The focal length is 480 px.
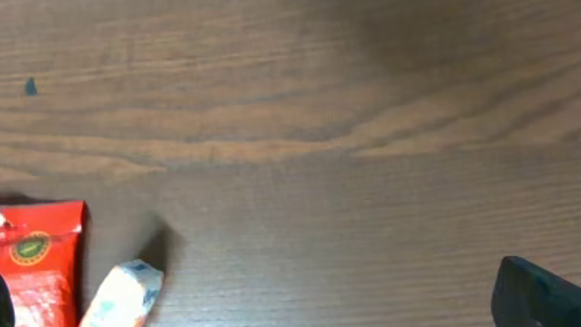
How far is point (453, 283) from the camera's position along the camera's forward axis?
13.37 inches

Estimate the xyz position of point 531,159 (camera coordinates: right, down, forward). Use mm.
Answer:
(164, -4, 347)

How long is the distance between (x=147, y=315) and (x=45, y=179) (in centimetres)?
13.4

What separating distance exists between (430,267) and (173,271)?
0.593 ft

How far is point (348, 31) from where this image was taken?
1.199 ft

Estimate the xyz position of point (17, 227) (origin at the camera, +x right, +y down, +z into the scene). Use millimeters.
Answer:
(-205, 48, 343)

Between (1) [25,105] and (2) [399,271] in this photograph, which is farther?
(1) [25,105]

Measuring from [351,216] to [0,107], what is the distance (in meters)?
0.296

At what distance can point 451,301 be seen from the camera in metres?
0.338

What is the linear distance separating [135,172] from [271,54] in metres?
0.139

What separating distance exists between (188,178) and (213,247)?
0.180 feet

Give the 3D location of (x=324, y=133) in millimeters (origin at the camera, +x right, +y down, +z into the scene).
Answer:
(24, -22, 357)

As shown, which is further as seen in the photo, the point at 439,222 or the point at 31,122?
the point at 31,122

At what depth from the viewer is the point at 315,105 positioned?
360mm

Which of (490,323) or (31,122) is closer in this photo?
(490,323)

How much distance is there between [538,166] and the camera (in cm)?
34.7

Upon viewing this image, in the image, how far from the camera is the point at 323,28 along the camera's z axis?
367mm

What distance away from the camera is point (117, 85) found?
0.370 metres

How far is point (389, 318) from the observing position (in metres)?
0.339

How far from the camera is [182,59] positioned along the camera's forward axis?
0.370m

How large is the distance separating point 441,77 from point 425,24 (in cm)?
4.3
